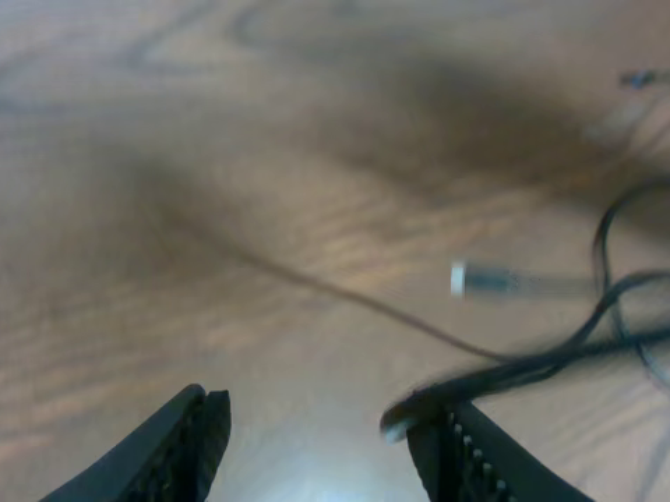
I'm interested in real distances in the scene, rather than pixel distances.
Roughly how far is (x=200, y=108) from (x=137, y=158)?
6.4cm

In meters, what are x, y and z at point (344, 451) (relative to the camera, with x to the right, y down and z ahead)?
(0.005, 0.128, 0.289)

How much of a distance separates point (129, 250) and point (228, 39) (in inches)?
7.95

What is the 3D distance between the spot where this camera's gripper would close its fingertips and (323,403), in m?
0.212

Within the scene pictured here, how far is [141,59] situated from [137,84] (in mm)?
25

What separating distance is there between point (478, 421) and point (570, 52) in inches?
19.57

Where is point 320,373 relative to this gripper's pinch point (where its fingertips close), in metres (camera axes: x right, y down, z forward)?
(-0.006, 0.048, 0.207)

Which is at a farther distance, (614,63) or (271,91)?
(614,63)

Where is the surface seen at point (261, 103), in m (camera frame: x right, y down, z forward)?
(-0.060, -0.120, 0.366)

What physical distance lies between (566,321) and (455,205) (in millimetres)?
123

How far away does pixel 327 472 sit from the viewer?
0.283m

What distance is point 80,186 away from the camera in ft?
1.025

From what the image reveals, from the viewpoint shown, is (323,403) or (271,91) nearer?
(323,403)

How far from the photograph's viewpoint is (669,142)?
1.458 ft

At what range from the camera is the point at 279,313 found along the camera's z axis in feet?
1.019

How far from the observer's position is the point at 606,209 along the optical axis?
400 millimetres

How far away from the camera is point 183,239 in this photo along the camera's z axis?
315 mm

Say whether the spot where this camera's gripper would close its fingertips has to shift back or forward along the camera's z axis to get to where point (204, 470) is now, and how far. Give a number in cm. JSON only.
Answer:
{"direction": "back", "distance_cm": 3.1}

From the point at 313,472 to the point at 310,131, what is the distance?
24.9 centimetres

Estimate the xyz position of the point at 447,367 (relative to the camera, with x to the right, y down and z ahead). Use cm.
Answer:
(7.9, 8.2, 32.2)

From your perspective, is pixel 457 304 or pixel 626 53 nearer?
pixel 457 304

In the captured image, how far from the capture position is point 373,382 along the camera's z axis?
12.10 inches

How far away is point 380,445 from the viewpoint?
0.294 m

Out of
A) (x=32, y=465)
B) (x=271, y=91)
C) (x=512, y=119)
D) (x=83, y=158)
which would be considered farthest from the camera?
(x=512, y=119)

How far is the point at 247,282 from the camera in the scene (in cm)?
31.3

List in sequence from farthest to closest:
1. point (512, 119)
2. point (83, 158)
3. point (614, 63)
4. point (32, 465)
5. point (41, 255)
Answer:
point (614, 63) > point (512, 119) > point (83, 158) > point (41, 255) > point (32, 465)

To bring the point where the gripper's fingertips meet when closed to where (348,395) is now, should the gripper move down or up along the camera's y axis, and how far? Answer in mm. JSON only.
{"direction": "down", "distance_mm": 62}
